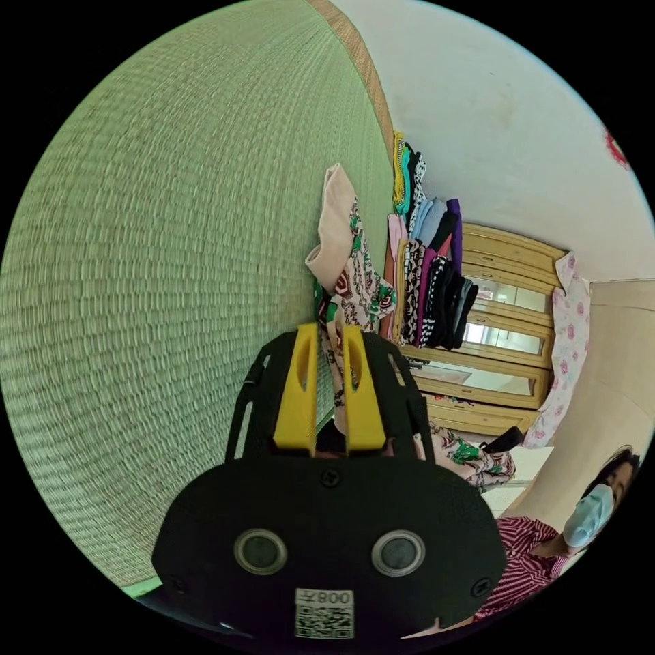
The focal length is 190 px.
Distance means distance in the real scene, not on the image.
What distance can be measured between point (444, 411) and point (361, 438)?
1745 millimetres

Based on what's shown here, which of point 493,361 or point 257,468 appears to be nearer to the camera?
point 257,468

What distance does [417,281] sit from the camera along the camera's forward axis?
0.639 metres

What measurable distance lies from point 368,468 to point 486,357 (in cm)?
174.3

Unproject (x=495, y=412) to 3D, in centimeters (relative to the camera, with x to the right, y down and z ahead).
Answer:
(140.9, 67.1, 120.9)

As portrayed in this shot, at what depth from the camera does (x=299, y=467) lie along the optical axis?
0.049 metres

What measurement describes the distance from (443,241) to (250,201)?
1.150 m

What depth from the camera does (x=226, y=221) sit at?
7.9 centimetres

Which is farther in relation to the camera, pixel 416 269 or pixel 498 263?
pixel 498 263

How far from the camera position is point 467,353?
1.315m

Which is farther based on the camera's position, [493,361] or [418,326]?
[493,361]

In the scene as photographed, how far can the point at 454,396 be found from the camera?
1357 mm

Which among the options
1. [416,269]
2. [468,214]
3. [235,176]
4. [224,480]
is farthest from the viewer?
[468,214]

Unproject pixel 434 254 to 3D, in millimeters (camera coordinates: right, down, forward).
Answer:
(381, -296, 621)

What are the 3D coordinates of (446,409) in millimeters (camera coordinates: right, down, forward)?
(971, 631, 1389)

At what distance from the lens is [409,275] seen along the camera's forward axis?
0.651m

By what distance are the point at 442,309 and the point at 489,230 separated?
49.26 inches

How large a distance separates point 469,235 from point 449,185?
1.907 ft

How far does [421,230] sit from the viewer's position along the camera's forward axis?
863 millimetres

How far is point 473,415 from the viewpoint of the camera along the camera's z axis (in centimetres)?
129.0

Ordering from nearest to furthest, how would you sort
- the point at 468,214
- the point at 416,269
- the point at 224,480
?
the point at 224,480 < the point at 416,269 < the point at 468,214

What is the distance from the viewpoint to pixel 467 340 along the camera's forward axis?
51.94 inches

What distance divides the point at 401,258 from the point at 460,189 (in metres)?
0.810
